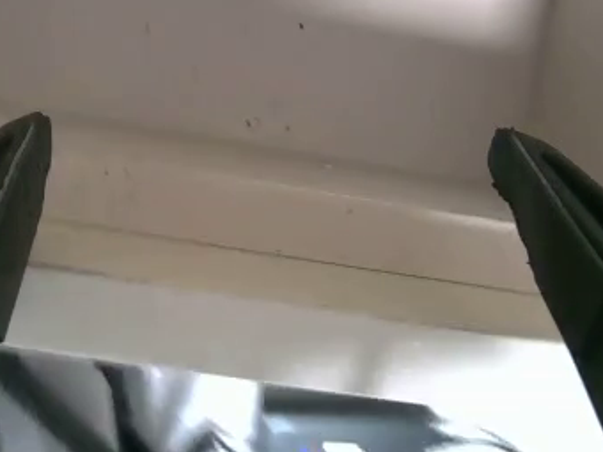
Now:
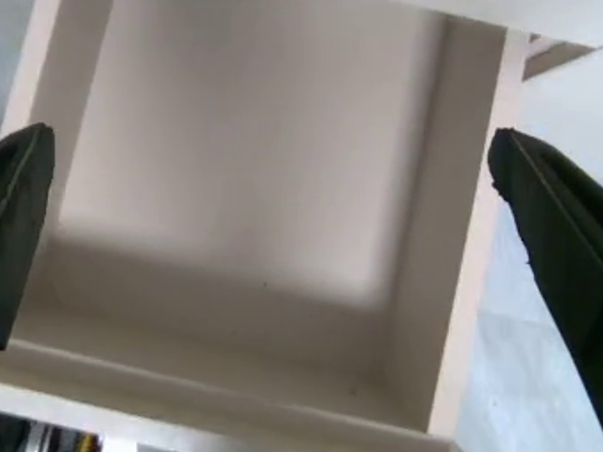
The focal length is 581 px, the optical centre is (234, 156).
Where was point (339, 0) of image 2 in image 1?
out of view
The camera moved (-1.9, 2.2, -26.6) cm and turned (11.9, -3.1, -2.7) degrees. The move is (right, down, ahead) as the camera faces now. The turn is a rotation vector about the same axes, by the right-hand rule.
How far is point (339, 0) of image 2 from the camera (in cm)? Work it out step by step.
In image 1: out of view, so can't triangulate
Depth by eye ≈ 56.4 cm
